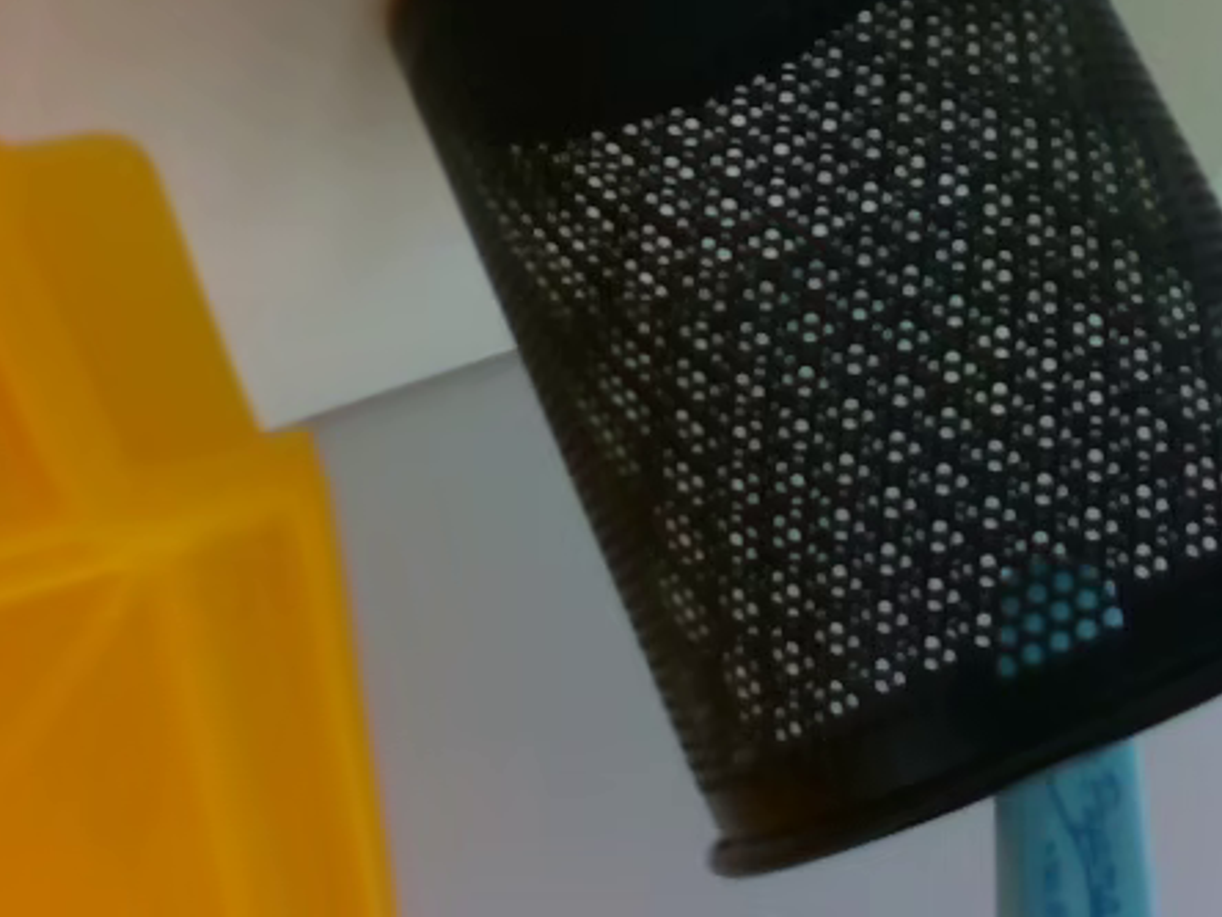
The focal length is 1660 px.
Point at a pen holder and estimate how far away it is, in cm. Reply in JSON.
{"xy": [898, 287], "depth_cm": 15.9}
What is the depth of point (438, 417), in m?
0.375
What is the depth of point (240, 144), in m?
0.215
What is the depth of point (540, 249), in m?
0.176
